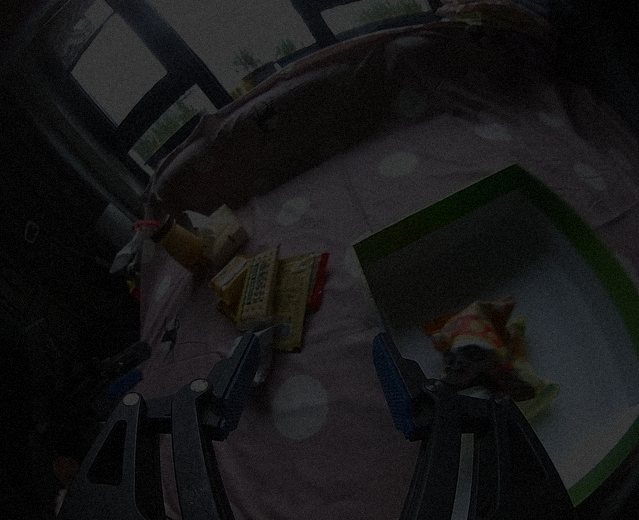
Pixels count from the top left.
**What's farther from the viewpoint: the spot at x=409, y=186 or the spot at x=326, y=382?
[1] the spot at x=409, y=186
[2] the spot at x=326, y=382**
[1]

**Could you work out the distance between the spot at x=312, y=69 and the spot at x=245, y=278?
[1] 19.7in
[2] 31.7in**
[1]

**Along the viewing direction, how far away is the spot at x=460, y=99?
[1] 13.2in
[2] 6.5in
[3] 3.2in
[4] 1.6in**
[1]

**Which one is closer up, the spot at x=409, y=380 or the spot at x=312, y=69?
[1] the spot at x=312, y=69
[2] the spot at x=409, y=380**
[2]

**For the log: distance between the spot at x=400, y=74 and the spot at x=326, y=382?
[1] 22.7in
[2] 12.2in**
[1]

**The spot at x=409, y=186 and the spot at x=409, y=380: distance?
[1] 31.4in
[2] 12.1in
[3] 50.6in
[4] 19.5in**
[2]

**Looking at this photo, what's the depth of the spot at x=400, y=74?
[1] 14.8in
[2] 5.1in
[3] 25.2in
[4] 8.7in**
[1]

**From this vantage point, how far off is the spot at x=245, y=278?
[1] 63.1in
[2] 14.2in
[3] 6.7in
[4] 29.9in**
[2]

